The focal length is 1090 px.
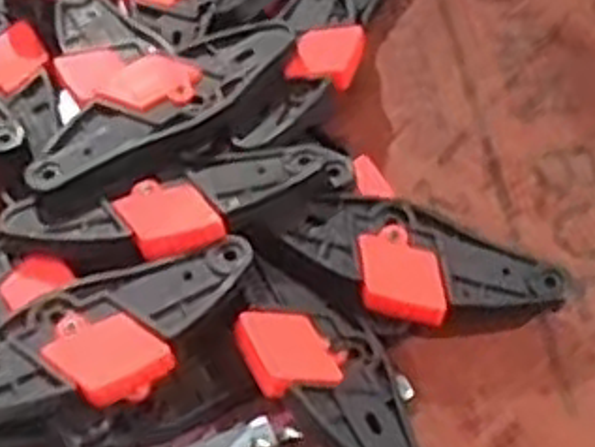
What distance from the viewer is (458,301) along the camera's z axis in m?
0.42

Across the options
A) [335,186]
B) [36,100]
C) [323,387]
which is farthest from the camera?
[36,100]

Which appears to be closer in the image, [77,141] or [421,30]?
[77,141]

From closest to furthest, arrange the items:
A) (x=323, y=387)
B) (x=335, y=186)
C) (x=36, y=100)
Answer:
(x=323, y=387), (x=335, y=186), (x=36, y=100)

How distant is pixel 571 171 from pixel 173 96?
0.577 ft

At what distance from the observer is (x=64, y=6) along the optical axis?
51.5cm

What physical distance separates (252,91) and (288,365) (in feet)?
0.40

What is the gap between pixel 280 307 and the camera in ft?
1.38

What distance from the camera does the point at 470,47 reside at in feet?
1.71

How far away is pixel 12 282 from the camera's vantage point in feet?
1.41

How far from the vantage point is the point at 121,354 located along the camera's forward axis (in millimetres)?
395

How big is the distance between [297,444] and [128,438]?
62mm

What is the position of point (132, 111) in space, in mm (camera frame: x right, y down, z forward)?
(-67, -46, 451)

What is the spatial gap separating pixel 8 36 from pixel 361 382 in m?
0.24

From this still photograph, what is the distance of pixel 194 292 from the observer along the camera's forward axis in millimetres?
412

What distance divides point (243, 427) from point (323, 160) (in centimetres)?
11.1

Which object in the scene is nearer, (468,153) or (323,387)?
(323,387)

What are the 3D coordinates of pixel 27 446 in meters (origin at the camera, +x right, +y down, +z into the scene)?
(-0.097, 0.080, 0.408)

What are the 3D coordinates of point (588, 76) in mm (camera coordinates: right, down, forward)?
(138, -70, 508)

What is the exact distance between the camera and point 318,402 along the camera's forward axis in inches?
15.53

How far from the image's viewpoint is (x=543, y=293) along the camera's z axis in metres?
0.42

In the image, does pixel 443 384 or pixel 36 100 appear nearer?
pixel 443 384

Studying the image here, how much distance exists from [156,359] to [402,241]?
4.16 inches
